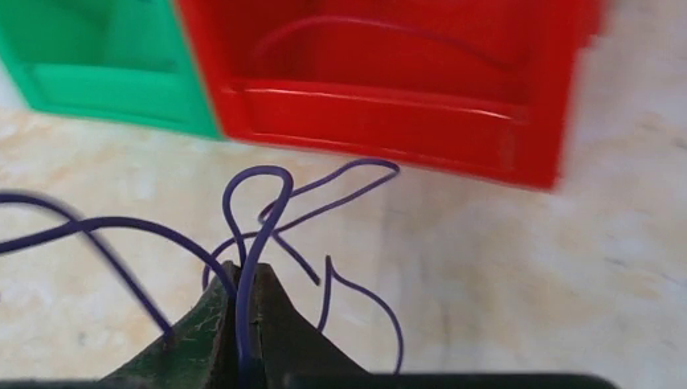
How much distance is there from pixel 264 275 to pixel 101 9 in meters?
0.223

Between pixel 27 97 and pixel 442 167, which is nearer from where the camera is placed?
pixel 442 167

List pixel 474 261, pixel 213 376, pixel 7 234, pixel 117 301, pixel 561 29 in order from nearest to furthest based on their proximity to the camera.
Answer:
pixel 213 376 < pixel 561 29 < pixel 474 261 < pixel 117 301 < pixel 7 234

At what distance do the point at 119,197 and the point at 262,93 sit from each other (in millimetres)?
123

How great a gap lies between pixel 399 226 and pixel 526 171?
60 mm

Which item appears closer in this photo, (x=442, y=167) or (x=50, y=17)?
(x=442, y=167)

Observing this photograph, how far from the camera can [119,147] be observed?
0.283 meters

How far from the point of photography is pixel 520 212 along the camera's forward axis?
0.206 meters

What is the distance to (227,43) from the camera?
0.193 metres

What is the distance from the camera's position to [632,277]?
0.628ft

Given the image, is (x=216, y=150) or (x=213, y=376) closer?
(x=213, y=376)

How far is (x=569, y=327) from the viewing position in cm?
19.6

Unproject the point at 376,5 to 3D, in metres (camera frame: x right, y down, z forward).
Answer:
(0.013, -0.076, 0.234)

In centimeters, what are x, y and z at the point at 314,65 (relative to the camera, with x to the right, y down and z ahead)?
(-1.3, -5.4, 24.0)

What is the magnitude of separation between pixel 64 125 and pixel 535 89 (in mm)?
252

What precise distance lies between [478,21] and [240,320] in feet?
0.527

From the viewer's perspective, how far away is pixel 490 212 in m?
0.210

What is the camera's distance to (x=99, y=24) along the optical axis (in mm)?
285

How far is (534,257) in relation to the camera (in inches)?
7.99

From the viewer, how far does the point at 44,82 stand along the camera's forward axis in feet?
0.822

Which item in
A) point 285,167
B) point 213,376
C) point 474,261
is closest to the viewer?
point 213,376

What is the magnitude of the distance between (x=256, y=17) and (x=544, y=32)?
10.5 centimetres

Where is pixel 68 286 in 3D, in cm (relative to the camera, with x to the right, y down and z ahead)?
(-14.5, 4.9, 28.4)
